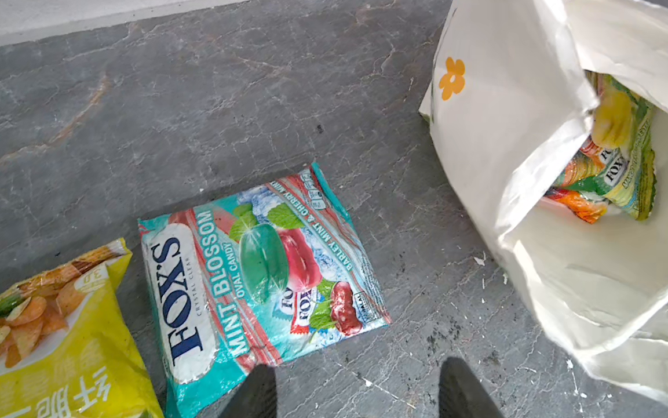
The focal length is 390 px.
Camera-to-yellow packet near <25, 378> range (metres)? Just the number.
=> 0.228
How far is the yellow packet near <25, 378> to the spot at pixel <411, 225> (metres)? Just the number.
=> 0.261
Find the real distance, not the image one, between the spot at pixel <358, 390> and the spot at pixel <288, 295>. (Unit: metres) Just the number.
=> 0.079
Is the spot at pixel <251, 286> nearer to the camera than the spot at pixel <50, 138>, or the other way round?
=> spot at pixel <251, 286>
